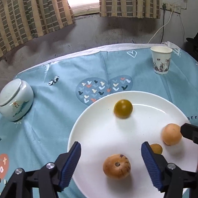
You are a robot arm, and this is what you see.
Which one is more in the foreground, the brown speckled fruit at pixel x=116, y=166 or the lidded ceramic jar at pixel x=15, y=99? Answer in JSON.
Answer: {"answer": "brown speckled fruit"}
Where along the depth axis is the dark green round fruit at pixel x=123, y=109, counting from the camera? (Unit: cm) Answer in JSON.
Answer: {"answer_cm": 23.3}
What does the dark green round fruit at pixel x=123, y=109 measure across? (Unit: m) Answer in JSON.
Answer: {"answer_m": 0.041}
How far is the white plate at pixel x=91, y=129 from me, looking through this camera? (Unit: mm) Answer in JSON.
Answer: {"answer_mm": 238}
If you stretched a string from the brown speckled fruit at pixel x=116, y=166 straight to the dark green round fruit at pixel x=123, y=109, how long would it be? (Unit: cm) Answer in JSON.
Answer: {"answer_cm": 11.3}
